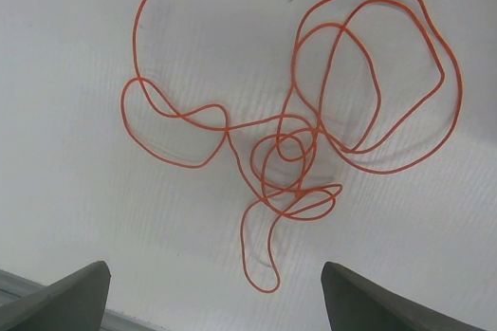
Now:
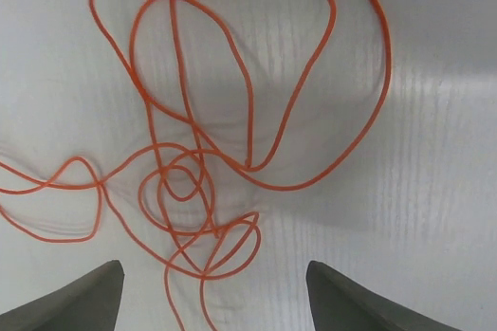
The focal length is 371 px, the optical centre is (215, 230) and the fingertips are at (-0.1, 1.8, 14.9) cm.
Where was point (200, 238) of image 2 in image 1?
[284, 194]
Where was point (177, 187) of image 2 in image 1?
[286, 151]
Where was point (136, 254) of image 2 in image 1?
[228, 190]
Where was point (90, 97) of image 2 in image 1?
[251, 68]
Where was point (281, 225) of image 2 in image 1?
[352, 201]
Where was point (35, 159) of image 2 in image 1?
[180, 95]
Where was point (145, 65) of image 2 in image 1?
[301, 62]
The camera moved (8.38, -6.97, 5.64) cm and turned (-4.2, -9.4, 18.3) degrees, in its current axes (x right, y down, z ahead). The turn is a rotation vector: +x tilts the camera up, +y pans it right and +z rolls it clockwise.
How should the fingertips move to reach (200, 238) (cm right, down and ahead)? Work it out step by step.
Match in image 1: (284, 194)
Lens distortion: small
Corrected for the turn = (284, 194) rotated by (4.2, 9.4, -18.3) degrees = (329, 134)
Parallax in x = 329 - 200 = 129 px
Pixels from centre = 329 - 215 = 114 px
Depth = (focal length * move right - pixels from centre * move ahead) / parallax = (371 * 8.38 - 114 * 5.64) / 129 = (3108.98 - 642.96) / 129 = 2466.02 / 129 = 19.1 cm
Right of the camera = (x - centre x) * depth / focal length = (200 - 215) * 19.1 / 371 = -0.8 cm
Down from the camera = (y - centre y) * depth / focal length = (238 - 230) * 19.1 / 371 = 0.4 cm
From the fingertips = (right, down, depth) - fingertips = (-0.8, 0.4, 19.1) - (-0.1, 1.8, 14.9) = (-0.7, -1.4, 4.2) cm
Between the fingers? no
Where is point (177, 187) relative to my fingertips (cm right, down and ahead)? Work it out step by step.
Match in image 1: (286, 151)
Lens distortion: small
Corrected for the turn = (286, 151) rotated by (4.2, 9.4, -18.3) degrees = (318, 89)
Parallax in x = 318 - 177 = 141 px
Pixels from centre = 318 - 215 = 103 px
Depth = (focal length * move right - pixels from centre * move ahead) / parallax = (371 * 8.38 - 103 * 5.64) / 141 = (3108.98 - 580.92) / 141 = 2528.06 / 141 = 17.9 cm
Right of the camera = (x - centre x) * depth / focal length = (177 - 215) * 17.9 / 371 = -1.8 cm
Down from the camera = (y - centre y) * depth / focal length = (187 - 230) * 17.9 / 371 = -2.1 cm
From the fingertips = (right, down, depth) - fingertips = (-1.8, -2.1, 17.9) - (-0.1, 1.8, 14.9) = (-1.7, -3.9, 3.0) cm
Between the fingers? no
